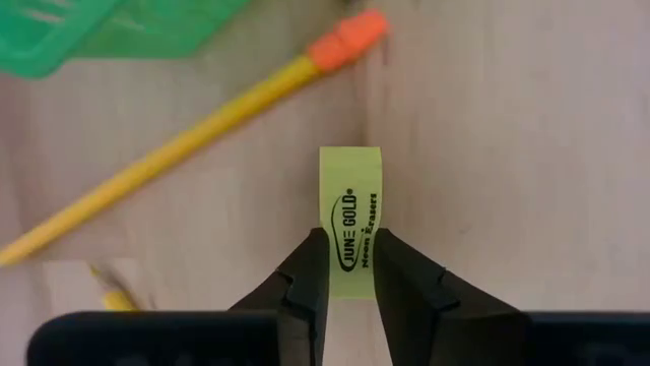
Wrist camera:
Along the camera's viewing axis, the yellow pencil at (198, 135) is 11.6cm out.
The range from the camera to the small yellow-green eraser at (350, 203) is 9.8cm.
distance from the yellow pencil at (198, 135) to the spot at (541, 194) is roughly 11.8cm
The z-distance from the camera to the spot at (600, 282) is 10.9cm.
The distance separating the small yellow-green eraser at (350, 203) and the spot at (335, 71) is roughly 4.5cm.
